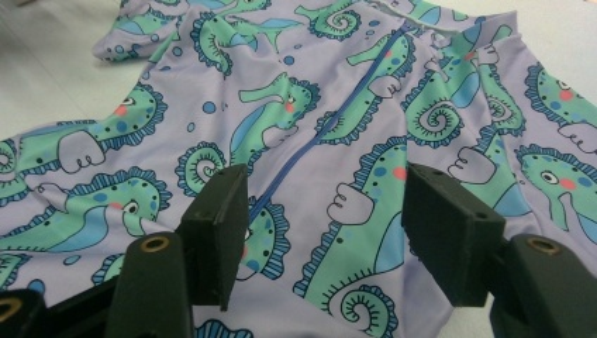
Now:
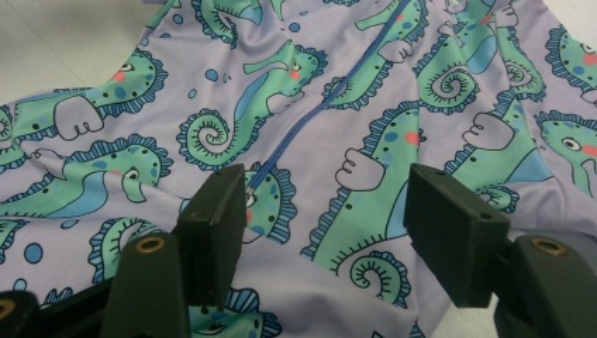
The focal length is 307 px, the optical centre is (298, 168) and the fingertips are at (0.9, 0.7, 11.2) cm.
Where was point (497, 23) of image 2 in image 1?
[479, 60]
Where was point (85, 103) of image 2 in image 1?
[88, 137]
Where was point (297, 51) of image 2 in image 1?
[291, 83]
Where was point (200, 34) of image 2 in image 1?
[197, 64]
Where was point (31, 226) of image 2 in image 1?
[34, 261]
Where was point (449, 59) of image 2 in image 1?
[435, 94]
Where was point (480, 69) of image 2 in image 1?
[465, 104]
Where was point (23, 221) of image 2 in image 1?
[25, 256]
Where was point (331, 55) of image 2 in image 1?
[324, 89]
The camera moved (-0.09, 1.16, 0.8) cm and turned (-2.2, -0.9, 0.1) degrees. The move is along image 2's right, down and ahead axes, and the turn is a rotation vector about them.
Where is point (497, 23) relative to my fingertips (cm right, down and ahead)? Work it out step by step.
Same point in image 1: (479, 60)
Lens distortion: small
Without the rotation = (479, 60) rotated by (2.2, 0.9, -0.1) degrees = (488, 45)
Disparity in y = 45 - 23 = 22 px
Pixels from centre = 45 - 168 = -123 px
Depth = (focal length · move down - pixels from centre · move ahead) / disparity = (307 · 1.16 - (-123) · 0.8) / 22 = (356.12 - (-98.4)) / 22 = 454.52 / 22 = 20.7 cm
Right of the camera ≈ 13.6 cm
Down from the camera ≈ -9.9 cm
Offset = (right, down, depth) - fingertips = (13.6, -9.9, 20.7) - (0.9, 0.7, 11.2) = (12.7, -10.6, 9.5) cm
If I closed now, would that point be between the fingertips? no
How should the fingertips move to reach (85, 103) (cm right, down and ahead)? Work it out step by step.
Same point in image 1: (88, 137)
Lens distortion: small
Without the rotation = (88, 137) rotated by (2.2, 0.9, -0.1) degrees = (94, 126)
Disparity in y = 126 - 103 = 23 px
Pixels from centre = 126 - 168 = -42 px
Depth = (focal length · move down - pixels from centre · move ahead) / disparity = (307 · 1.16 - (-42) · 0.8) / 23 = (356.12 - (-33.6)) / 23 = 389.72 / 23 = 16.9 cm
Right of the camera = (x - centre x) · depth / focal length = (85 - 298) · 16.9 / 307 = -11.7 cm
Down from the camera = (y - centre y) · depth / focal length = (103 - 168) · 16.9 / 307 = -3.6 cm
Offset = (right, down, depth) - fingertips = (-11.7, -3.6, 16.9) - (0.9, 0.7, 11.2) = (-12.6, -4.3, 5.7) cm
If I closed now, would that point be between the fingertips? no
